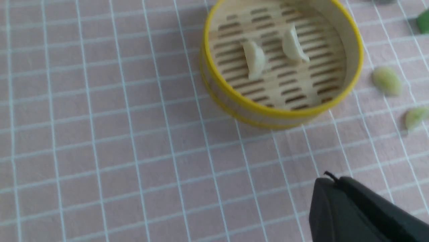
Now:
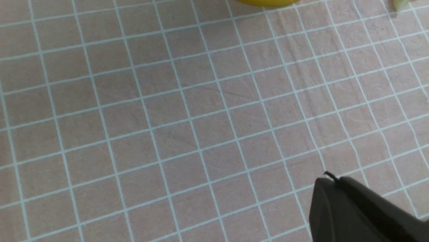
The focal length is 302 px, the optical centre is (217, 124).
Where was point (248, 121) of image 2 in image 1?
out of view
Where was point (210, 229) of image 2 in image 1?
out of view
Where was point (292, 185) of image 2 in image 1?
out of view
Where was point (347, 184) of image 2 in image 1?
on the gripper
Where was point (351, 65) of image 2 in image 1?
hidden
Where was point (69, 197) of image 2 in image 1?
out of view
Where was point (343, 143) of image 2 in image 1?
out of view
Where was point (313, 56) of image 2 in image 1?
hidden
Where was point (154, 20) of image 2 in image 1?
[167, 144]
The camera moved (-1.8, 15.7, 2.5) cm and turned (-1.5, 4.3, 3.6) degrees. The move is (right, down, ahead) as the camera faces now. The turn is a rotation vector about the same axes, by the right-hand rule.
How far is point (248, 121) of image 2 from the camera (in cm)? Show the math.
Match in image 1: out of view, so can't triangulate
Estimated depth: about 38.4 cm
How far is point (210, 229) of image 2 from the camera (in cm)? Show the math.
Match in image 1: out of view, so can't triangulate
Estimated depth: about 33.7 cm
